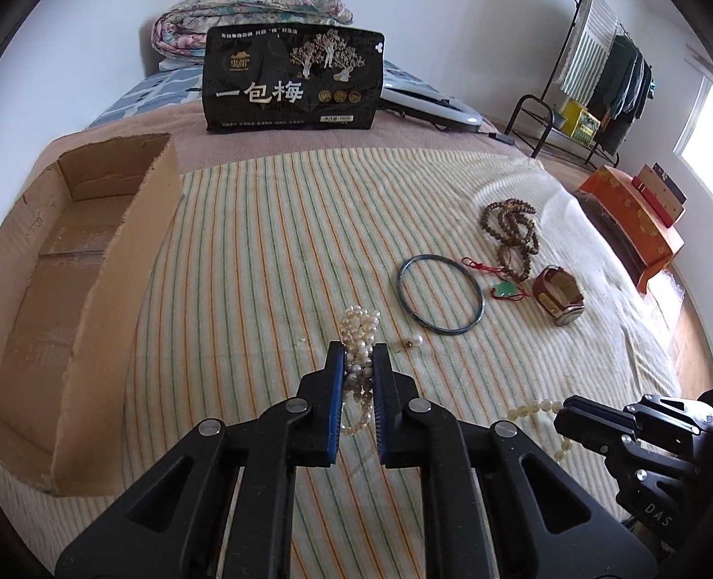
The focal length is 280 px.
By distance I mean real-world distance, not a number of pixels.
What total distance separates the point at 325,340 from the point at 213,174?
20.2 centimetres

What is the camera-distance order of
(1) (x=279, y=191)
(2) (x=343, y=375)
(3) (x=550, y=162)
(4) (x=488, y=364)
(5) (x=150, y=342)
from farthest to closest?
(3) (x=550, y=162), (1) (x=279, y=191), (4) (x=488, y=364), (5) (x=150, y=342), (2) (x=343, y=375)

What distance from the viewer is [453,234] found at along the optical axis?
0.241 m

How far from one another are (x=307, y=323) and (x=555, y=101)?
2362mm

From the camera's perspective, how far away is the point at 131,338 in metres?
0.128

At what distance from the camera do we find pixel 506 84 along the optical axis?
1.427 m

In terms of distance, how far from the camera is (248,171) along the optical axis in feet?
0.808

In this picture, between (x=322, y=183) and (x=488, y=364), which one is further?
(x=322, y=183)

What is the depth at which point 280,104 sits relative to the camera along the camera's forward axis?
28.8 centimetres

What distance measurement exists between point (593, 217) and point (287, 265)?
178.6cm

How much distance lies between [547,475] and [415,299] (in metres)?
0.153

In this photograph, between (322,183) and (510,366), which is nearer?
(510,366)

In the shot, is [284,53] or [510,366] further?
[284,53]

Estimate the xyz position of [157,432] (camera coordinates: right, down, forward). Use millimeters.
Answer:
(-109, 80, 111)

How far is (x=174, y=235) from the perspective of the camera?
18.7 centimetres

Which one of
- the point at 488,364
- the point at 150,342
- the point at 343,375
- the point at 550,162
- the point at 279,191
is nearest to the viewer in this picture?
the point at 343,375

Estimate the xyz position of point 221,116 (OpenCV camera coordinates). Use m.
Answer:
(-0.172, -0.218, 0.278)

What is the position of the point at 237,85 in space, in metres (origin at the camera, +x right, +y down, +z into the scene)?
(-0.146, -0.247, 0.254)

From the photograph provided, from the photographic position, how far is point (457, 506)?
0.042 m

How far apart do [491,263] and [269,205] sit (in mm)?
200

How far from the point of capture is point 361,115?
0.334 meters

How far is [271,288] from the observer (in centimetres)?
17.7

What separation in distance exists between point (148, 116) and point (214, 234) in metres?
0.372
